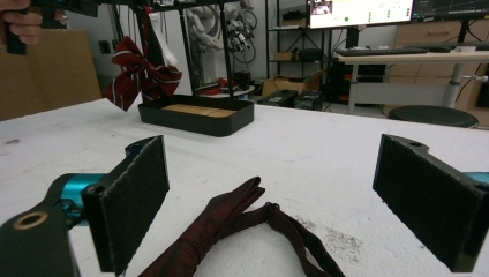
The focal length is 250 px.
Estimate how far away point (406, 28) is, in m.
2.032
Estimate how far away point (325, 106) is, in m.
2.734
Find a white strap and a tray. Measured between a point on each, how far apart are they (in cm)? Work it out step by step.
White strap: at (168, 55), depth: about 43.0 cm
Tray: at (215, 110), depth: about 46.3 cm
Offset across the image: about 11.7 cm
Depth offset = 46.3 - 43.0 = 3.3 cm
Total distance = sqrt(offset across the image^2 + depth offset^2) = sqrt(11.7^2 + 3.3^2) = 12.2 cm
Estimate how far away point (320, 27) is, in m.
1.613
